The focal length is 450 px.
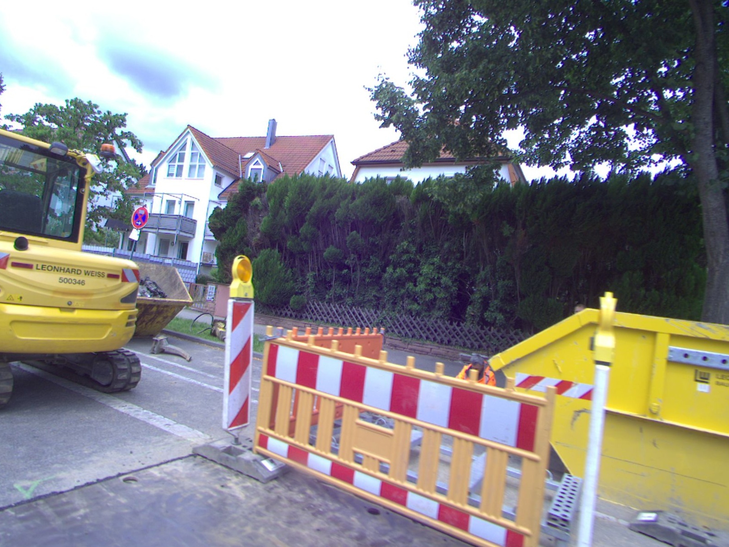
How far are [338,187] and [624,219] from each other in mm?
7141

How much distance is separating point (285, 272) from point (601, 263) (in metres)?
8.67

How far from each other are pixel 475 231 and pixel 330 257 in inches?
162

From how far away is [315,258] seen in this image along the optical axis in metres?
13.4

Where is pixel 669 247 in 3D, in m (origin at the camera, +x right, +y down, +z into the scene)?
(5.98, -0.49, 9.21)

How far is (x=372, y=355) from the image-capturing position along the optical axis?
530cm

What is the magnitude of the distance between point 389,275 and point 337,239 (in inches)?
75.3

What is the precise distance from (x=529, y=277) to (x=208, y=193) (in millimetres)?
24887

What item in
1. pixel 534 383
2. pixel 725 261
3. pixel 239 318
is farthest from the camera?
pixel 725 261

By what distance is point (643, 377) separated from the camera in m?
4.12

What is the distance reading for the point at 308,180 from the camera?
1332 centimetres

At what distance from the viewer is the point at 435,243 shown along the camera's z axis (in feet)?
40.2

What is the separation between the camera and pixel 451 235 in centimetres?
1224

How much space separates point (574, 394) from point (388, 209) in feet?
28.4

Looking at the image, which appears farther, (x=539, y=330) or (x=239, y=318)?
(x=539, y=330)

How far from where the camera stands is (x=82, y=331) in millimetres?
4181

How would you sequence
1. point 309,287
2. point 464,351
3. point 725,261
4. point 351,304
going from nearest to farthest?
point 725,261 → point 464,351 → point 351,304 → point 309,287

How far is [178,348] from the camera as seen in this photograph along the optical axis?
8442 mm

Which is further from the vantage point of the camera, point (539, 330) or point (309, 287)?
point (309, 287)

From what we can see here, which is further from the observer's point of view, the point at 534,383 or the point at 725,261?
the point at 725,261

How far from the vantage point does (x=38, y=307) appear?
3906 mm

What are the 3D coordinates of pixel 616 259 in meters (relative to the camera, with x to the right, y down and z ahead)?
(5.70, -0.31, 10.58)

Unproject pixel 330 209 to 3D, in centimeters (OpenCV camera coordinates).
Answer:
(-99, -176, 1289)
